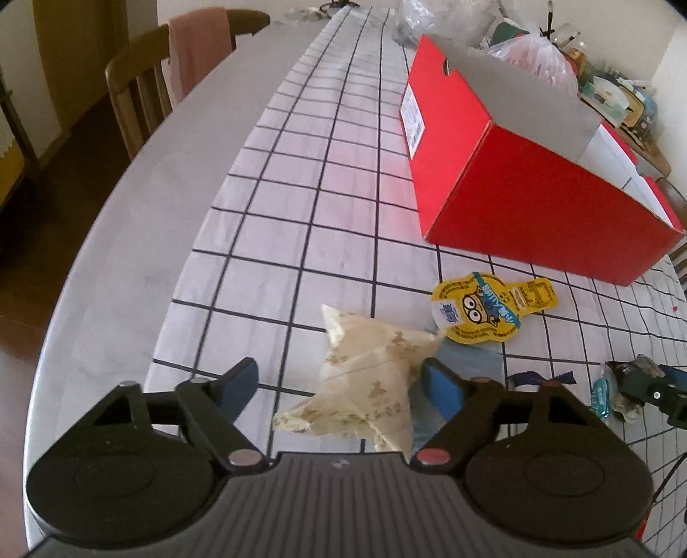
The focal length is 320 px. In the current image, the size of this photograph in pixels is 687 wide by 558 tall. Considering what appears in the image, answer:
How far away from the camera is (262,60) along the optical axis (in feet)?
1.222

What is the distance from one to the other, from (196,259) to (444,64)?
235 mm

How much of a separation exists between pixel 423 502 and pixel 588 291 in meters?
0.297

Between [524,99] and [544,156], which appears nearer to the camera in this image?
[544,156]

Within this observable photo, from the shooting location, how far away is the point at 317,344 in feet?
0.575

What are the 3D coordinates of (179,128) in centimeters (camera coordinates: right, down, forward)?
(-15.8, -15.4, 26.1)

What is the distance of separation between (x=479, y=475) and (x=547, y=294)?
211 millimetres

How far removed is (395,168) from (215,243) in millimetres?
167

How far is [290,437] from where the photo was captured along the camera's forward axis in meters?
0.147

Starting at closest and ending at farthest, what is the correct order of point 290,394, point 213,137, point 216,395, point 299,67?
point 216,395 < point 290,394 < point 213,137 < point 299,67

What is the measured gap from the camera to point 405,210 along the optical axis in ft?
0.795

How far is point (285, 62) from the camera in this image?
0.374m

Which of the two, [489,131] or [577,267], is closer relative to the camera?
[489,131]

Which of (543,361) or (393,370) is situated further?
(543,361)

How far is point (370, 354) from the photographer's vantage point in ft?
0.423

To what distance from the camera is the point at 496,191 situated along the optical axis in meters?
0.174

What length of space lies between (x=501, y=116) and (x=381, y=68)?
20.9 cm

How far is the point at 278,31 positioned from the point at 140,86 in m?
0.289

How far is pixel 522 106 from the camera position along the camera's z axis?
0.972 ft

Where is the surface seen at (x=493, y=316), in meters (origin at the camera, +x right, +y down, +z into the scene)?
(0.101, 0.020, 0.193)

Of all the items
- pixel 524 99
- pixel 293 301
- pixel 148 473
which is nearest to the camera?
pixel 148 473

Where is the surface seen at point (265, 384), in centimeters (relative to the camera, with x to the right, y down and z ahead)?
(-3.8, 5.1, 15.8)

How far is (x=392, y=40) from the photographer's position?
1.765 feet
